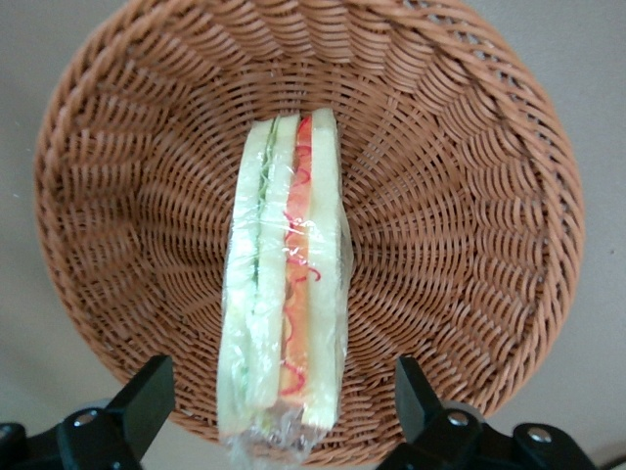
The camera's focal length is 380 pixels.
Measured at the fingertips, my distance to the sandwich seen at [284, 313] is 0.024 m.
